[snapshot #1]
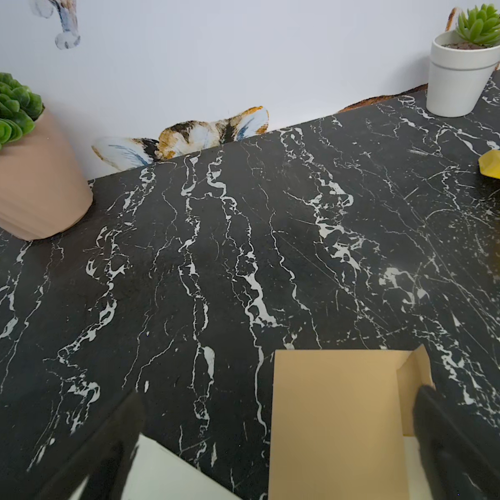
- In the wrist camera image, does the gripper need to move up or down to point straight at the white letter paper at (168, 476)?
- down
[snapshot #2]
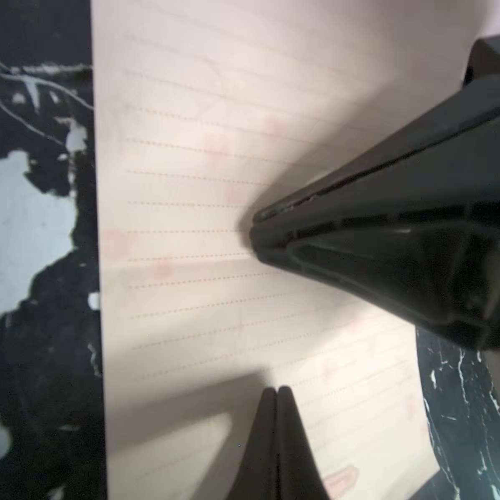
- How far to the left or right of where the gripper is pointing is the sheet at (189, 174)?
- left 29 mm
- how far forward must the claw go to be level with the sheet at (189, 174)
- 29 mm
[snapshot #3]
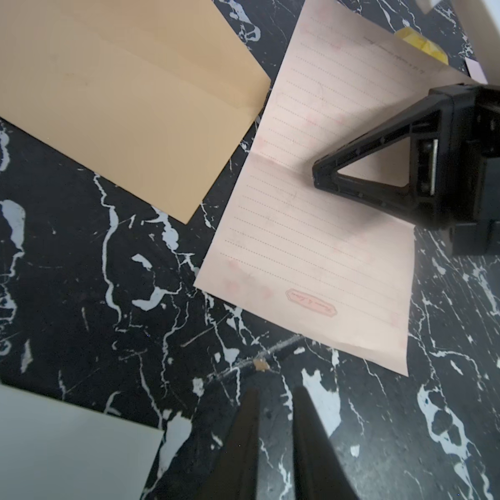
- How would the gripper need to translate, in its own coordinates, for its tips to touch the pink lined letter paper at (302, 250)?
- right 15 mm, then up 2 mm, then forward 98 mm
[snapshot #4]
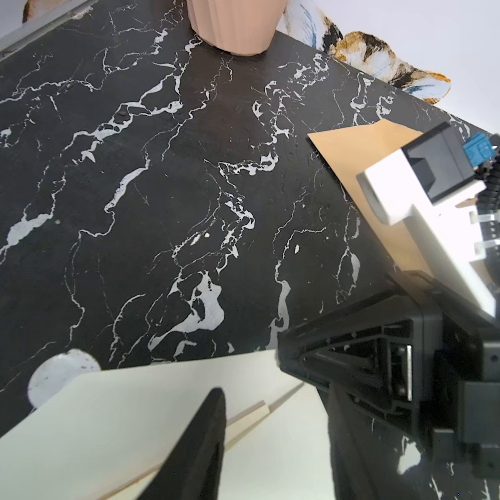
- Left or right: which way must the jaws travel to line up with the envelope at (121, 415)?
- left
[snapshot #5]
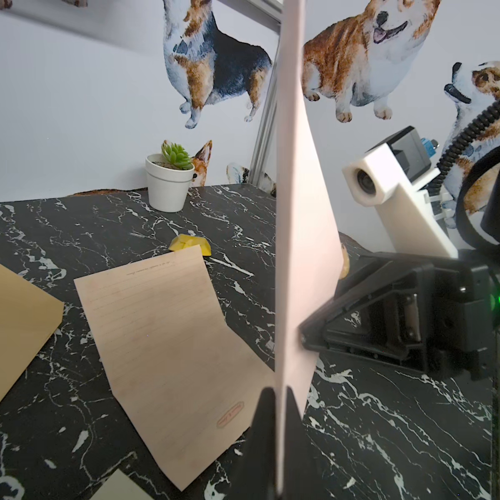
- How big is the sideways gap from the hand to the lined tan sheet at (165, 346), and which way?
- left 119 mm
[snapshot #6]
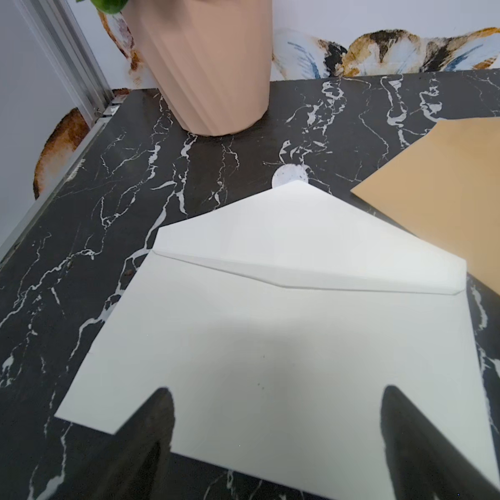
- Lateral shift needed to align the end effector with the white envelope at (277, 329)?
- left 1 mm
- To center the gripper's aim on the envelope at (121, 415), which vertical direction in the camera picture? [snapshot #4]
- down
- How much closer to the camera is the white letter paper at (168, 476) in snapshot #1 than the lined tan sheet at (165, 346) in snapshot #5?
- 106 mm
